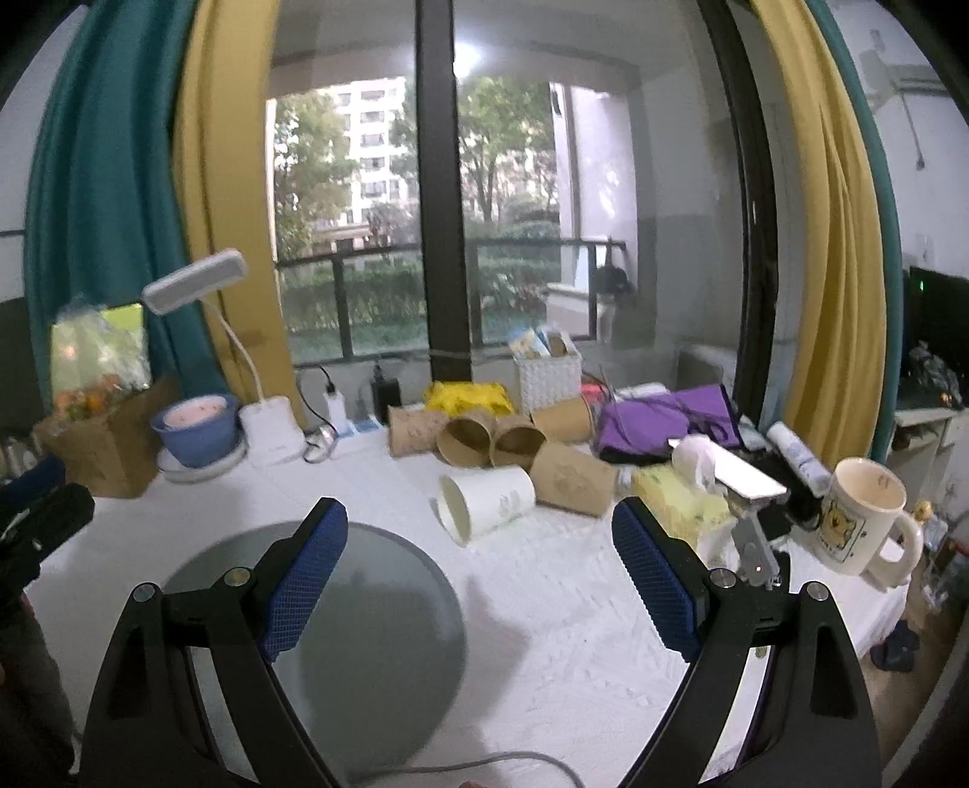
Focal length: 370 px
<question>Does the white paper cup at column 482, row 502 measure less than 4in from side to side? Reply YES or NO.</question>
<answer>YES</answer>
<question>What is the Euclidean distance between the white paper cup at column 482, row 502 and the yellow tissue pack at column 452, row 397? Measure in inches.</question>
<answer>10.4in or so.</answer>
